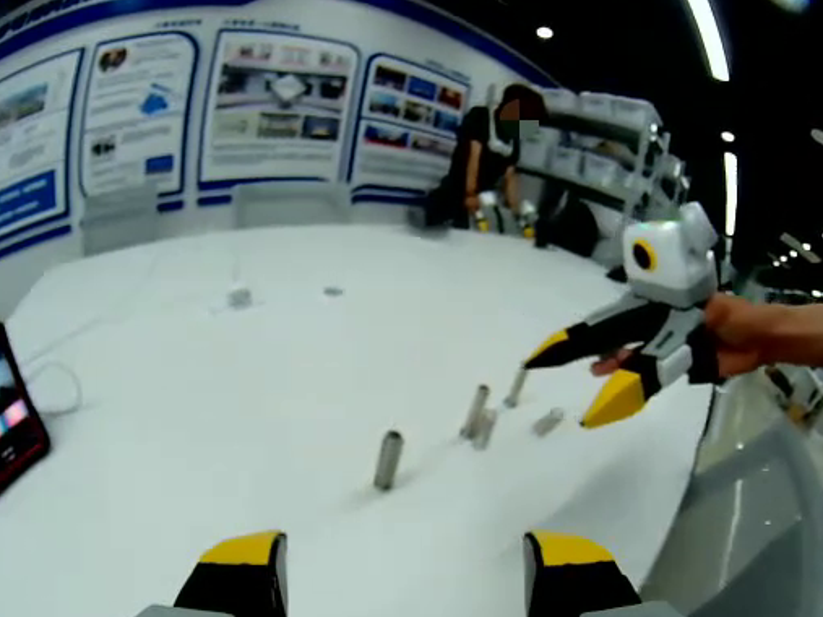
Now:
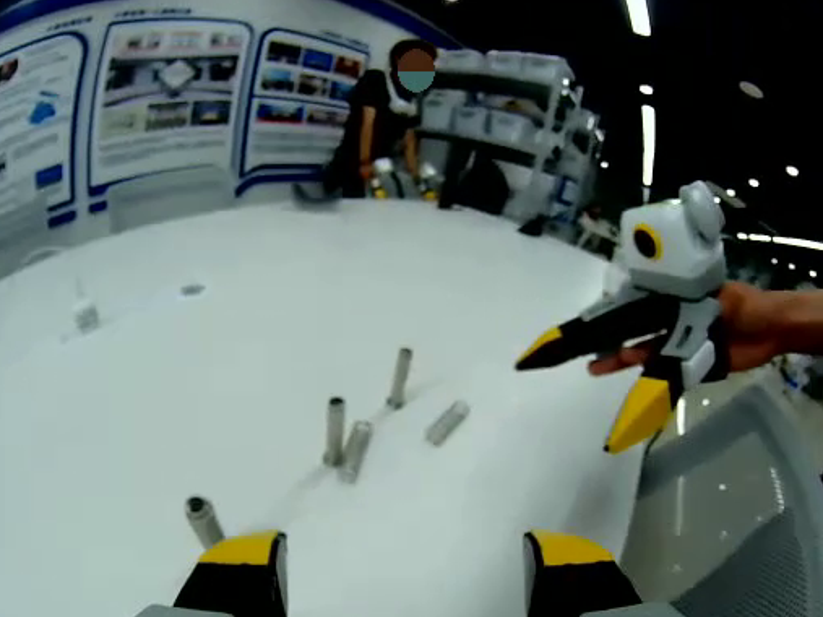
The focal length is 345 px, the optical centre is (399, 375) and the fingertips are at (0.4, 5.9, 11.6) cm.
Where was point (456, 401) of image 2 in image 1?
[554, 409]
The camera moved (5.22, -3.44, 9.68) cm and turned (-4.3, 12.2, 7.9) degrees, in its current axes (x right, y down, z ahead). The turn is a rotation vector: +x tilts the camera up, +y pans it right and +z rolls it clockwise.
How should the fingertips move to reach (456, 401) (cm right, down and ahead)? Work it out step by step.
Match in image 1: (554, 409)
Lens distortion: small
Without the rotation = (554, 409) rotated by (4.3, -12.2, -7.9) degrees = (473, 366)
Shift in y = 366 - 401 = -35 px
Pixels from centre = 366 - 375 = -9 px
Depth = (focal length × move down - pixels from centre × move ahead) / shift = (345 × (-3.44) - (-9) × 9.68) / (-35) = (-1186.8 - (-87.12)) / (-35) = -1099.68 / (-35) = 31.4 cm
Right of the camera = (x - centre x) × depth / focal length = (456 - 399) × 31.4 / 345 = 5.2 cm
Down from the camera = (y - centre y) × depth / focal length = (401 - 375) × 31.4 / 345 = 2.4 cm
Offset = (right, down, depth) - fingertips = (5.2, 2.4, 31.4) - (0.4, 5.9, 11.6) = (4.8, -3.5, 19.8) cm
Is that point where the fingertips would close? no
